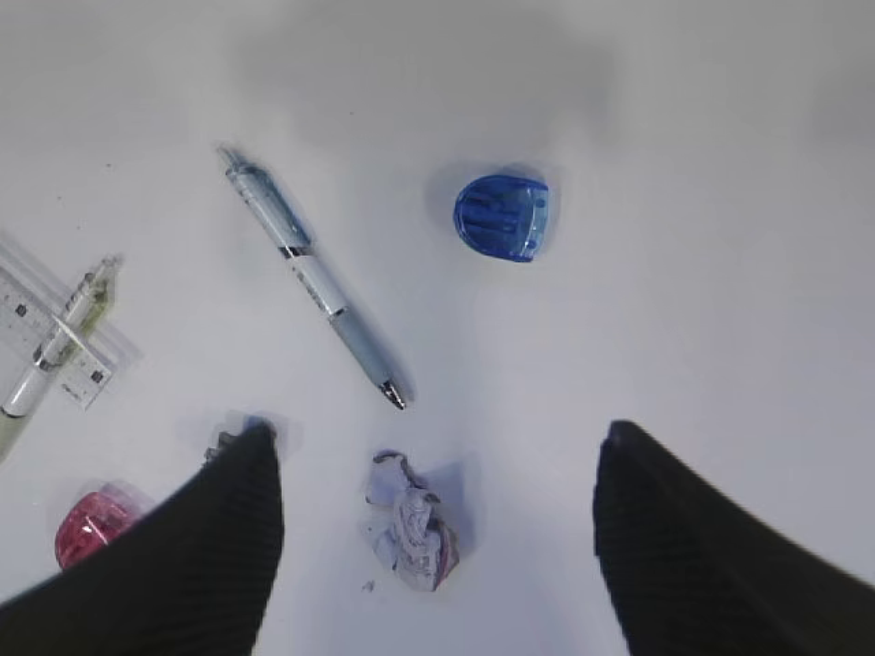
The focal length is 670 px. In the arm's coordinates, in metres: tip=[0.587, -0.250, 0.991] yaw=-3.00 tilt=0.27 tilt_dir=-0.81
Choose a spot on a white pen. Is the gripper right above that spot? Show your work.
White pen: pixel (250, 178)
Where the gripper would land: (492, 271)
Gap right in the picture ≈ -0.113 m
Gap up in the picture ≈ 0.041 m
Picture right, in the arm's axes = (cos(yaw), sin(yaw)) = (cos(-3.00), sin(-3.00)) = (-0.990, -0.141)
Picture up, in the arm's axes = (-sin(yaw), cos(yaw)) = (0.141, -0.990)
Move = gap right · picture right + gap up · picture up = -0.113 · (-0.990, -0.141) + 0.041 · (0.141, -0.990) = (0.118, -0.025) m
Goal = tip + move = (0.587, -0.250) + (0.118, -0.025) = (0.705, -0.275) m
Length of the move = √(0.118² + (-0.025)²) = 0.121 m
Lined up (within 0.02 m)? 0.121 ≥ 0.02, so no
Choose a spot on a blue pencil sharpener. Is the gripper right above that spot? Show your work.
Blue pencil sharpener: pixel (502, 211)
Where the gripper would land: (492, 271)
Gap right in the picture ≈ 0.004 m
Gap up in the picture ≈ 0.029 m
Picture right, in the arm's axes = (cos(yaw), sin(yaw)) = (cos(-3.00), sin(-3.00)) = (-0.990, -0.141)
Picture up, in the arm's axes = (-sin(yaw), cos(yaw)) = (0.141, -0.990)
Move = gap right · picture right + gap up · picture up = 0.004 · (-0.990, -0.141) + 0.029 · (0.141, -0.990) = (0.000, -0.029) m
Goal = tip + move = (0.587, -0.250) + (0.000, -0.029) = (0.587, -0.279) m
Length of the move = √(0.000² + (-0.029)²) = 0.029 m
Lined up (within 0.02 m)? 0.029 ≥ 0.02, so no
